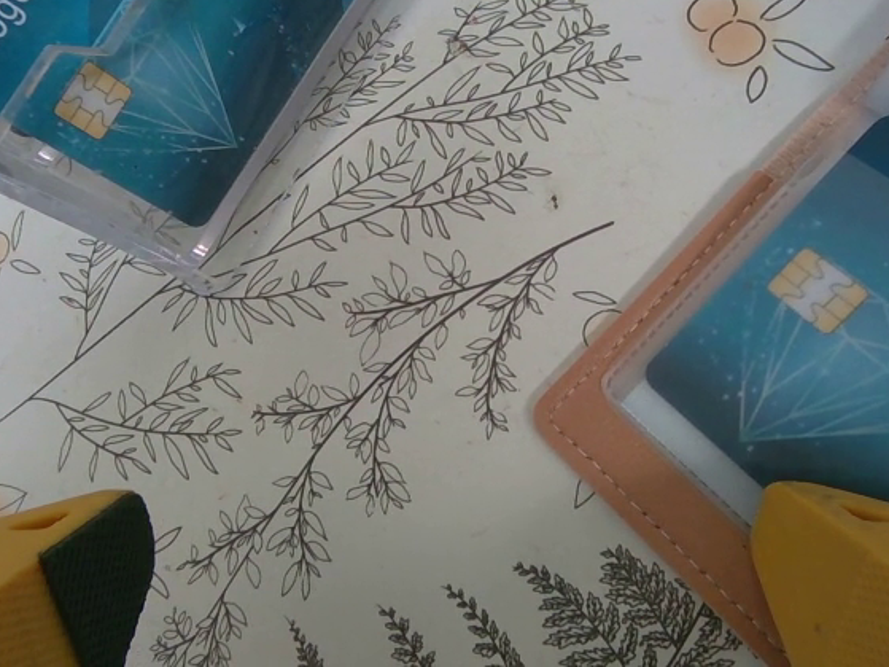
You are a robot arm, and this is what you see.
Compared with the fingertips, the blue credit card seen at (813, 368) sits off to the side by 2.2in to the right.
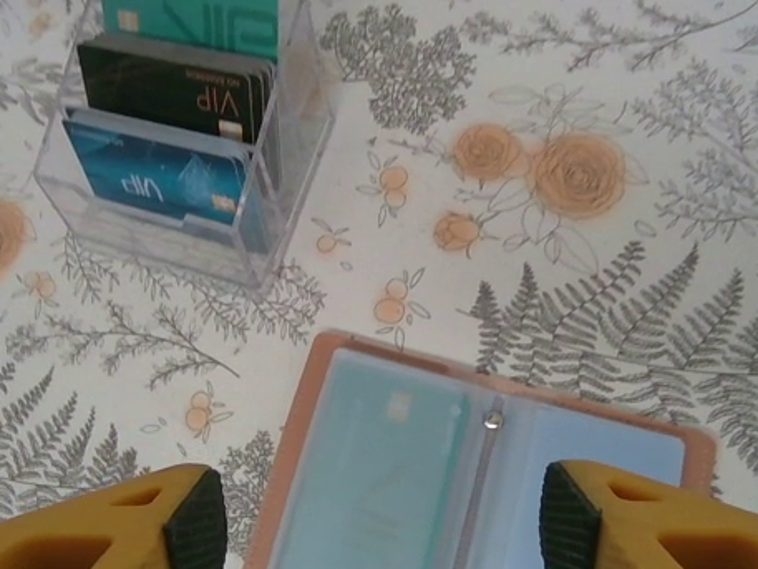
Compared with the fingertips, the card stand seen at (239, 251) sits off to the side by 2.2in to the left.
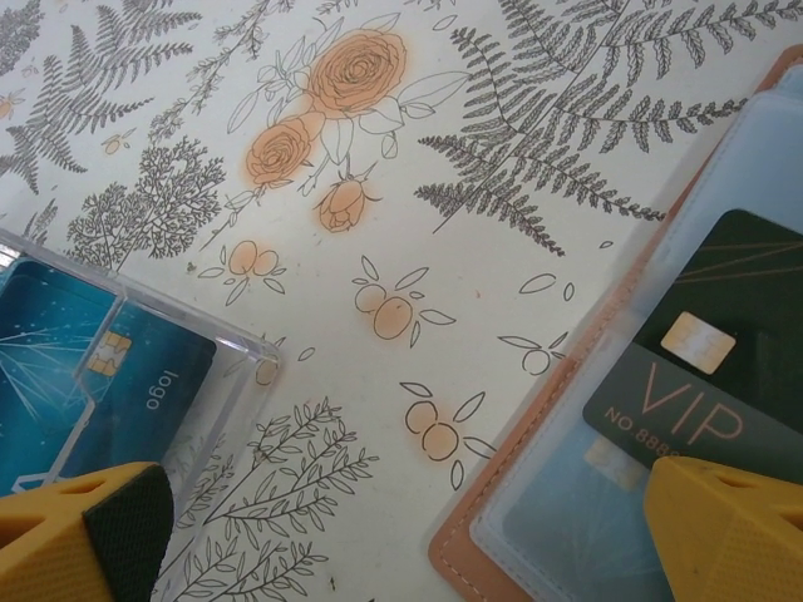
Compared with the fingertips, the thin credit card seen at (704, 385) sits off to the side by 2.3in to the right.
